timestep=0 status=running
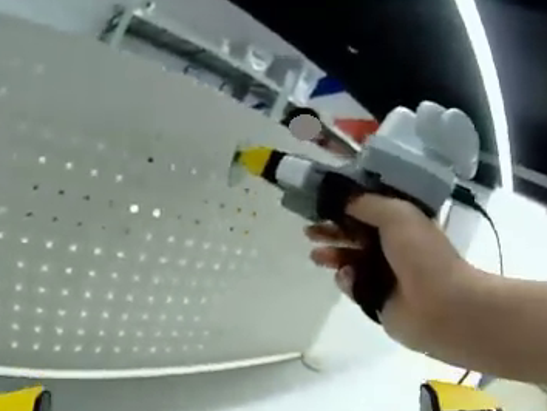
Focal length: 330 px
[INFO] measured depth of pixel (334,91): 158.8 inches
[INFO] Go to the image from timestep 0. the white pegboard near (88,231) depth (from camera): 11.1 inches
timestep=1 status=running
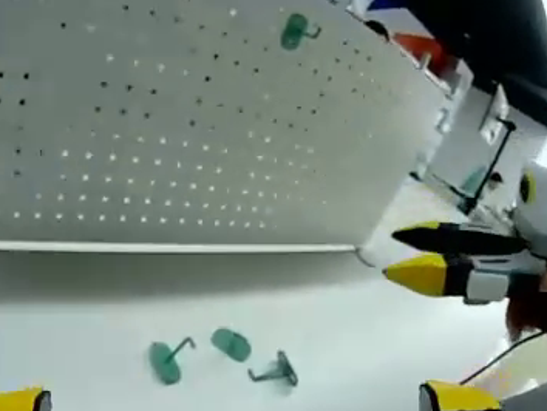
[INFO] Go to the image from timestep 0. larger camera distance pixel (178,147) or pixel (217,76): pixel (217,76)
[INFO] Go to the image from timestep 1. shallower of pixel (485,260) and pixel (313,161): pixel (485,260)
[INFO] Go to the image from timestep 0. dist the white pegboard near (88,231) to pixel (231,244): 7.0 inches
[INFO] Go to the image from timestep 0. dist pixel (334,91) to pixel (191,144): 160.0 inches
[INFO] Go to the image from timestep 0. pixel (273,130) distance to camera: 15.3 inches
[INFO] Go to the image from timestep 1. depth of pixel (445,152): 184.6 inches
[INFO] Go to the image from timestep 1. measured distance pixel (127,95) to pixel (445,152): 209.6 inches
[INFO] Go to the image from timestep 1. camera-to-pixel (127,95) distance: 11.3 inches
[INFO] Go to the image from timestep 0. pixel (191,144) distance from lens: 12.8 inches
